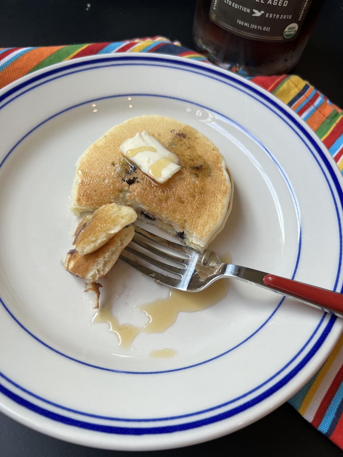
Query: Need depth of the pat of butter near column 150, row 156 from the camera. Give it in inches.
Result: 11.8
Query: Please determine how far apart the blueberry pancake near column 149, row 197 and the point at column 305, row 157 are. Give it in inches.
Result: 4.2
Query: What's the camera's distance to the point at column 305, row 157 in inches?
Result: 12.3
